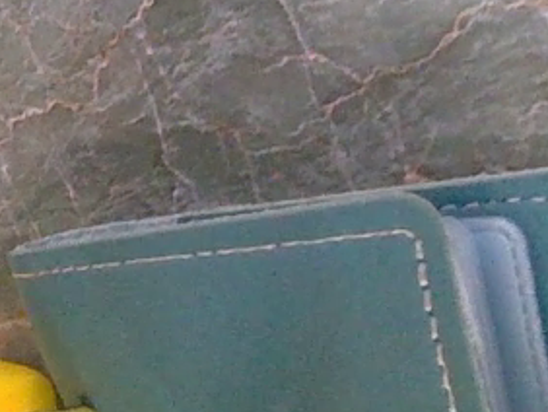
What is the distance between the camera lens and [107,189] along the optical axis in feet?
0.387

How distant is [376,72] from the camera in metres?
0.093

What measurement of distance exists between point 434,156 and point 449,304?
0.022 meters

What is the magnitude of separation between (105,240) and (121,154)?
0.019 meters

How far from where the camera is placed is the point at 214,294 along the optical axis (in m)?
0.093

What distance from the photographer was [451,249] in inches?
3.04

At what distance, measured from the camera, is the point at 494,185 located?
0.085 meters

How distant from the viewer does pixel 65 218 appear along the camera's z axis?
123 mm

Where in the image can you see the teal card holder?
(230, 331)

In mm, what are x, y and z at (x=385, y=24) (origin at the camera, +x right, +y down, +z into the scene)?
(13, -22, 91)

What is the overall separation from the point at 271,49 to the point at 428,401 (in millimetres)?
48

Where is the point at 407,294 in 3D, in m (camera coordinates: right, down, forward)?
(0.014, 0.009, 0.080)

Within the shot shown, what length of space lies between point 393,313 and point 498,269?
0.012 metres

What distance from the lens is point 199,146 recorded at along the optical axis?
10.8 centimetres

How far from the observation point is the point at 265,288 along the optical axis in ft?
0.291

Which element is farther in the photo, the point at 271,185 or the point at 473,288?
the point at 271,185

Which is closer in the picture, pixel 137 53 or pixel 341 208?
pixel 341 208
